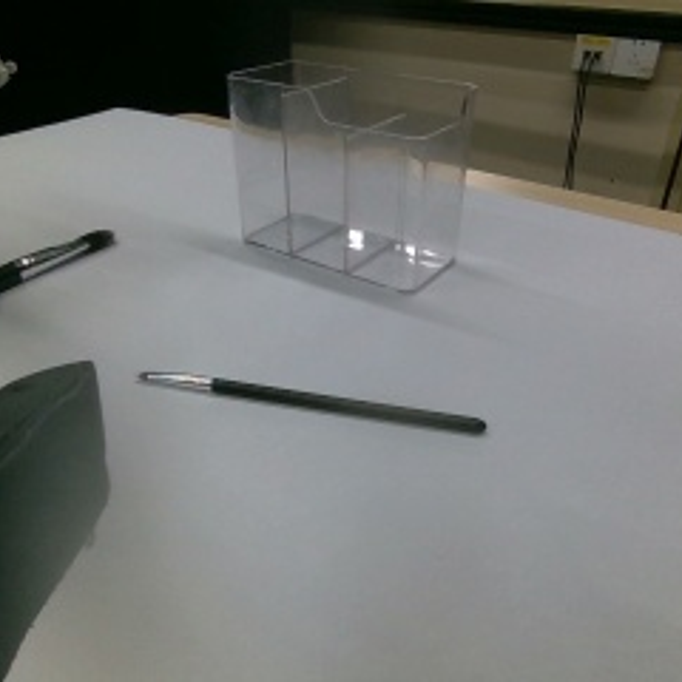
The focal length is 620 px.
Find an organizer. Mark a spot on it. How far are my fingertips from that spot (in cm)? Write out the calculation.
Where the fingertips would meet: at (397, 376), depth ≈ 11.2 cm
Organizer: at (350, 134), depth ≈ 30.7 cm
Forward = object depth - fingertip depth = 30.7 - 11.2 = 19.5 cm
Right of the fingertips ≈ -0.7 cm
Down from the fingertips ≈ -10.8 cm
Straight-line distance = √(forward² + right² + down²) = √(19.5² + (-0.7)² + (-10.8)²) = 22.3 cm
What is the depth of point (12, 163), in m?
0.527
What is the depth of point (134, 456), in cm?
23.3
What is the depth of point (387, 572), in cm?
19.1
